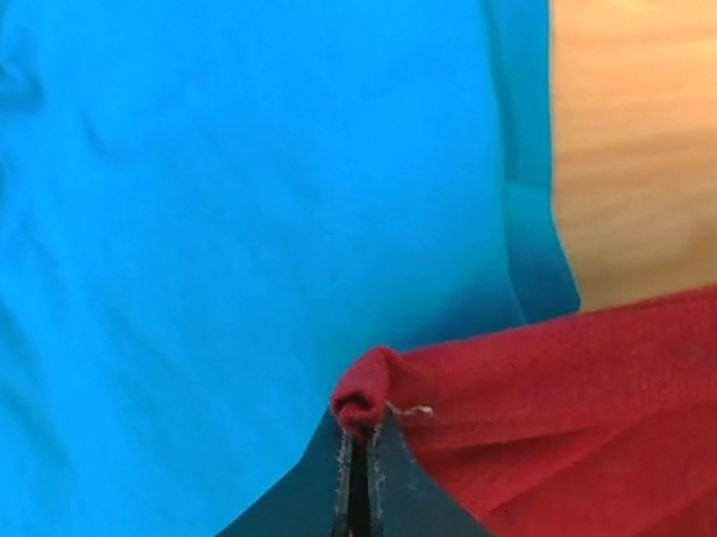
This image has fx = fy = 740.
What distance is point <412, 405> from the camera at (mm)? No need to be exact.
159 millimetres from the camera.
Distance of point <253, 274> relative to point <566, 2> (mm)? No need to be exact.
Looks like 140 millimetres.
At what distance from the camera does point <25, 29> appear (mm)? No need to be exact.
Around 240 millimetres.
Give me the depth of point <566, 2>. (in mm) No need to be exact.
Somewhere near 248 millimetres.
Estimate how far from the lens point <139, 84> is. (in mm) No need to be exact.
Approximately 219 millimetres.
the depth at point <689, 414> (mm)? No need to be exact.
About 199 millimetres from the camera.
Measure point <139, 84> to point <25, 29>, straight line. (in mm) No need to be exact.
I'd say 52 millimetres.
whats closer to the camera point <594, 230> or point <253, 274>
Point <253, 274> is in front.
